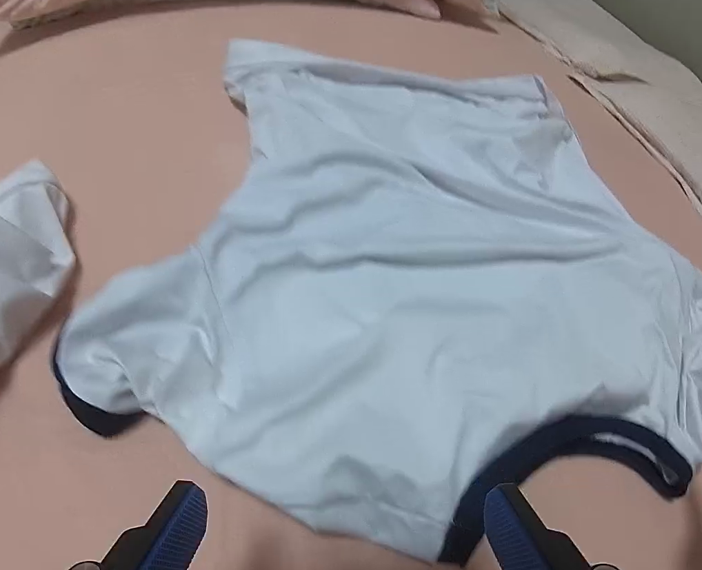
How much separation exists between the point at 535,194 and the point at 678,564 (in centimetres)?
28.4

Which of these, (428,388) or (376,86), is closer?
(428,388)

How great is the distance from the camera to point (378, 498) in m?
0.157

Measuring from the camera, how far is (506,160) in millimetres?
316

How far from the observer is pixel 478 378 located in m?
0.191

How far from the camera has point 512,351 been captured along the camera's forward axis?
20.3 centimetres

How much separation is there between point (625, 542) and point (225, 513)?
218 mm

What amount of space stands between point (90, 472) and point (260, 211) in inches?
6.47

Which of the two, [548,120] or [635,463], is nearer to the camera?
[635,463]

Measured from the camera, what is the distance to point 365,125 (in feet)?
1.027

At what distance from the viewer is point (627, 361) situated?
0.682 feet

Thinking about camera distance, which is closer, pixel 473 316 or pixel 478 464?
pixel 478 464

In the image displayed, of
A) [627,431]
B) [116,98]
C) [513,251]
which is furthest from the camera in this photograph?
[116,98]

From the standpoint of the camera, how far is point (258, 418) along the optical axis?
0.174 meters

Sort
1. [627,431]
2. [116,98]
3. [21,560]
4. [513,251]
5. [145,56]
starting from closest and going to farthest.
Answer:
[21,560] → [627,431] → [513,251] → [116,98] → [145,56]

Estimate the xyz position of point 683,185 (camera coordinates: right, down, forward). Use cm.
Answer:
(43.7, -16.0, 43.3)

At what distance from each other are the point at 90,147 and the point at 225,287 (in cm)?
23.6

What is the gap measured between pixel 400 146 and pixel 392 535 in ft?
0.860

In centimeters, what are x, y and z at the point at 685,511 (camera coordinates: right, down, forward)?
(22.1, 13.1, 18.3)

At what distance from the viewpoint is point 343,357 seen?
192mm

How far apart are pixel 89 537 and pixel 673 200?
0.617 m

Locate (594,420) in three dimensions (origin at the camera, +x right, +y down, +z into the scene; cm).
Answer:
(12.9, 6.5, 18.9)

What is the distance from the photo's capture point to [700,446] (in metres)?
0.180
